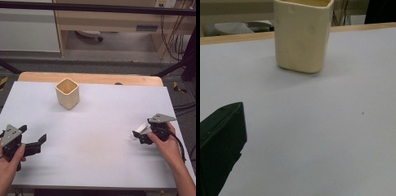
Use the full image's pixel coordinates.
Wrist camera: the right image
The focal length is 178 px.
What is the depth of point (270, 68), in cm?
31.7
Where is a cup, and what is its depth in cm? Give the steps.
Position in the image: (303, 34)
Edge pixels: (274, 36), (328, 36)
Apparent size = 328 − 274 = 54 px
Actual size ≈ 8.4 cm
Depth = focal length × actual size / apparent size = 178 × 8.4 / 54 = 27.7 cm
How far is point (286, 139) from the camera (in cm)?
20.5
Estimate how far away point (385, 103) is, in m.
0.27
